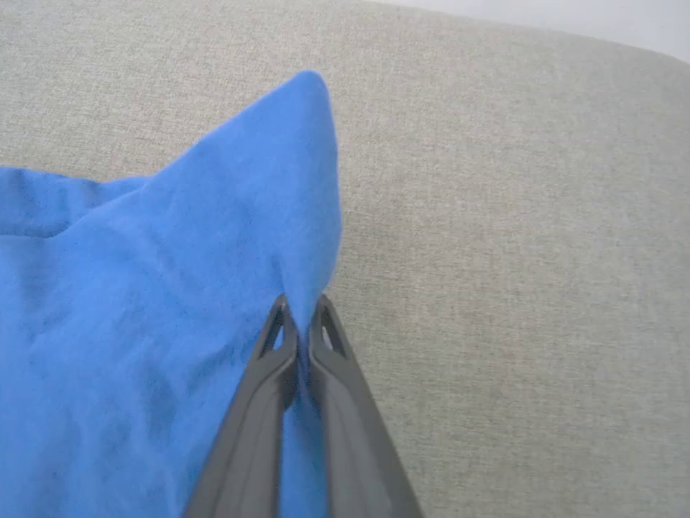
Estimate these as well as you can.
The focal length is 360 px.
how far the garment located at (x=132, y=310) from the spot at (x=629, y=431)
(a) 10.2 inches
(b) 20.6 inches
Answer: (a) 10.2 inches
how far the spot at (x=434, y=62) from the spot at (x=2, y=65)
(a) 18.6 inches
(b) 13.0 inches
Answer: (b) 13.0 inches
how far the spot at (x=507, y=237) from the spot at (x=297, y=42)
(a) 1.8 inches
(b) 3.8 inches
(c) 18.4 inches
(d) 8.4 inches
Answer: (d) 8.4 inches
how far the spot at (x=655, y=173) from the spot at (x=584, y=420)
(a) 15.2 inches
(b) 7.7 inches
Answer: (b) 7.7 inches
